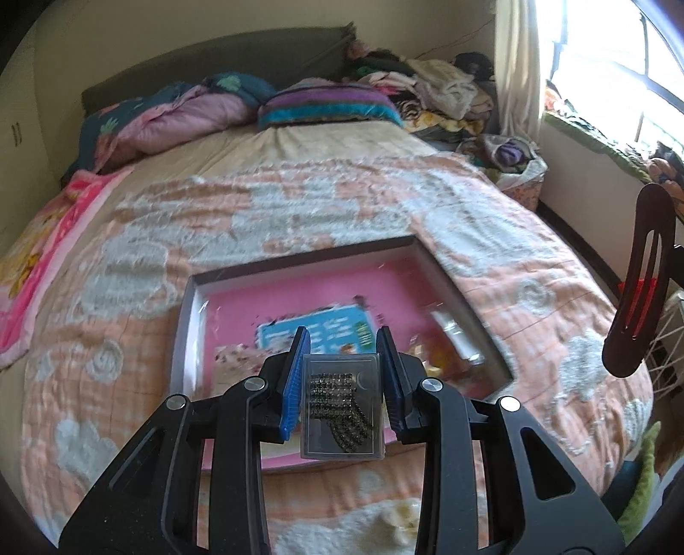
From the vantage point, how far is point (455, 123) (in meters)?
1.375

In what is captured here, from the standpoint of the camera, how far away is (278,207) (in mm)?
463

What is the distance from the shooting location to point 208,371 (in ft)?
0.774

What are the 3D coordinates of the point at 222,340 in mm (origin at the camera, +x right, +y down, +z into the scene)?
(-132, 76, 264)

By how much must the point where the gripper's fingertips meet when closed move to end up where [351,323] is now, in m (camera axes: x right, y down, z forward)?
(0.011, 0.021, 0.150)

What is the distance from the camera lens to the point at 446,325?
24.5cm

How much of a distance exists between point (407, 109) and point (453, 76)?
1.565ft

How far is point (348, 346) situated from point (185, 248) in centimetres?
30.4

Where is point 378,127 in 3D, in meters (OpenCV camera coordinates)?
(0.151, -0.582, 0.936)

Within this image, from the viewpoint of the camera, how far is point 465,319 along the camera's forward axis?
259 mm

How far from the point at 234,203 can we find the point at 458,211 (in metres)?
0.434

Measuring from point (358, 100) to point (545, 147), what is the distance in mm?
1259

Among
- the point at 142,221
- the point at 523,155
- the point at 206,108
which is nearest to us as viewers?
the point at 142,221

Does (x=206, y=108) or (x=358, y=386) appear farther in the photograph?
(x=206, y=108)

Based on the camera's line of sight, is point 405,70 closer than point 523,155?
No

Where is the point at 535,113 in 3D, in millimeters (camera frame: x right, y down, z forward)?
(1226, -1001, 1092)

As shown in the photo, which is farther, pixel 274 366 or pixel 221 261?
pixel 221 261

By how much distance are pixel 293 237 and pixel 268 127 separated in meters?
0.790

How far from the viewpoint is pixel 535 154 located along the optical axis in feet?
3.680

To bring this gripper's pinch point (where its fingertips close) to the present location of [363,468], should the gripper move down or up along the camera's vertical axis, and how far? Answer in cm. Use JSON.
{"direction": "down", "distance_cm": 13.0}

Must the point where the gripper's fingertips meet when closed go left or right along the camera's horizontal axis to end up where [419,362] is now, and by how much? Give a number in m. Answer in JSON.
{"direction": "right", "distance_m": 0.030}

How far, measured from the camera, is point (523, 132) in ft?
3.968

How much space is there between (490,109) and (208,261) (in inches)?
72.36

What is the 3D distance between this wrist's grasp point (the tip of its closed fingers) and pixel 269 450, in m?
0.142

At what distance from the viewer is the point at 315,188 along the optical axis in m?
0.521

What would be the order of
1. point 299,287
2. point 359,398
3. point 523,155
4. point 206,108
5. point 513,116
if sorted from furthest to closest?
point 513,116 → point 523,155 → point 206,108 → point 299,287 → point 359,398

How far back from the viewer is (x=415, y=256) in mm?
346
